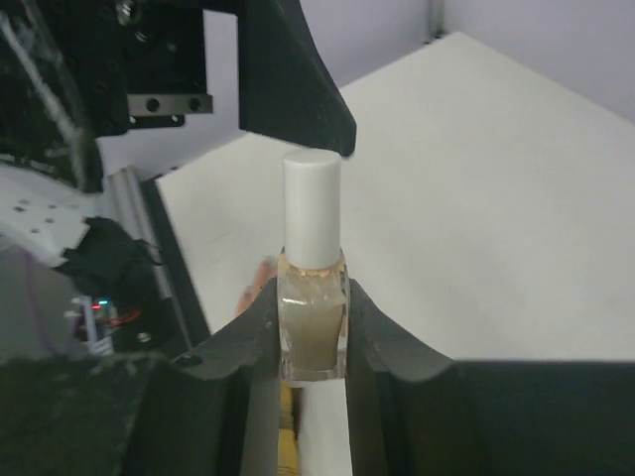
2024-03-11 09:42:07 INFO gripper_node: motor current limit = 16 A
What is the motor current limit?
The motor current limit is 16 A.
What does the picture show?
A dark gripper holds a small clear bottle with a white cap above a pale surface, with blurry equipment and cables at the left.
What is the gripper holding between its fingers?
a small clear bottle
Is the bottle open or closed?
closed
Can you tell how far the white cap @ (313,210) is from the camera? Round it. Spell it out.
ten centimetres
